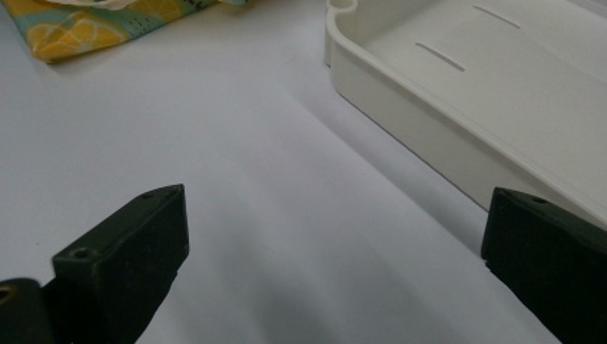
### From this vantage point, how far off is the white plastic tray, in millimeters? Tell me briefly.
Estimated at 177 mm.

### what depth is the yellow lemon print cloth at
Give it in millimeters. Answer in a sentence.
That's 175 mm.

